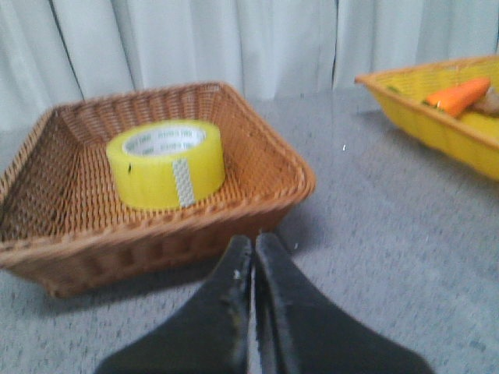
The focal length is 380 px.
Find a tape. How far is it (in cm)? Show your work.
Location: (167, 162)
Endpoints: (112, 175), (222, 155)
Apparent size = √((222 − 112)² + (175 − 155)²) = 112 px
Real size ≈ 10.3 cm
Distance = focal length × real size ÷ apparent size = 380 × 10.3 ÷ 112 = 34.9 cm
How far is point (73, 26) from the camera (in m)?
0.57
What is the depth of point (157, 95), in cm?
52.7
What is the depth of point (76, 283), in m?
0.27
